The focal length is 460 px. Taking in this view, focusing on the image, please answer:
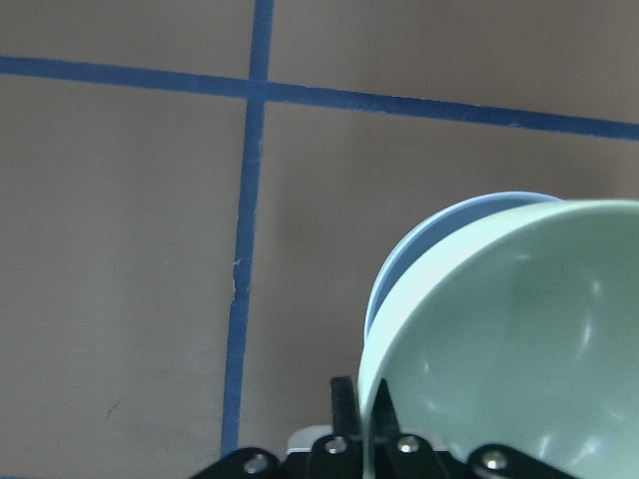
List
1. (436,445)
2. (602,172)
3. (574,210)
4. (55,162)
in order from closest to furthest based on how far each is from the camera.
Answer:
(574,210)
(436,445)
(55,162)
(602,172)

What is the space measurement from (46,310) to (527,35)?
0.306m

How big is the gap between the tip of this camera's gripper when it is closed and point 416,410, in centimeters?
3.8

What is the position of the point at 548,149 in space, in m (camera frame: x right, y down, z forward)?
(0.128, -0.052, 0.262)

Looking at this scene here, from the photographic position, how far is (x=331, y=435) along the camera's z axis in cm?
11.8

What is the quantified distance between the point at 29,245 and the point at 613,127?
333 mm

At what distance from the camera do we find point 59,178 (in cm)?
24.7

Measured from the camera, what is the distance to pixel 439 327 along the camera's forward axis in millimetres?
185

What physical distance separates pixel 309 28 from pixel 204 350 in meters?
0.188

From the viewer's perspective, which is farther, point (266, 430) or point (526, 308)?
point (266, 430)

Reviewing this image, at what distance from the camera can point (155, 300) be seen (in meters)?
0.261

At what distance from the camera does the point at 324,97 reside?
0.250 meters

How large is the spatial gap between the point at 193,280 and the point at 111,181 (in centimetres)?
6.9

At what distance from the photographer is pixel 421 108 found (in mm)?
254

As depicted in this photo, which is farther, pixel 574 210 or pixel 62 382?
pixel 62 382

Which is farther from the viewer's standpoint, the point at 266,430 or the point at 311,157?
the point at 266,430

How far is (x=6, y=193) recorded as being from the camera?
9.70 inches

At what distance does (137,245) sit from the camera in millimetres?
256

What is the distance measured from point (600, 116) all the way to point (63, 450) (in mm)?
366

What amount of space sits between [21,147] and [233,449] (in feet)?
0.680

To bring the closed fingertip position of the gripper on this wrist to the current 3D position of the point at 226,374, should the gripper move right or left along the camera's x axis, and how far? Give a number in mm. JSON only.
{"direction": "left", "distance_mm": 69}

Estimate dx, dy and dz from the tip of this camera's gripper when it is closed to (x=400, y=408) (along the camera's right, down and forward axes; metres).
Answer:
(0.018, 0.008, 0.022)

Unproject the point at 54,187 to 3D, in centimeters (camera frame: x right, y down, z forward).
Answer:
(-14.3, -2.9, 24.8)

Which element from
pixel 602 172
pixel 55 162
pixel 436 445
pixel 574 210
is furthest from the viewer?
pixel 602 172

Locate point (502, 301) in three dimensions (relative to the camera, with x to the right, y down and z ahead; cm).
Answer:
(7.2, 2.4, 18.6)

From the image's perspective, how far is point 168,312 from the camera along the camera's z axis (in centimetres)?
26.3

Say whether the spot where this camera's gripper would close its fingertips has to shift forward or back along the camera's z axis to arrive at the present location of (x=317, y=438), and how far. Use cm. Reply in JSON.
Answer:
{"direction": "back", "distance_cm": 3.8}
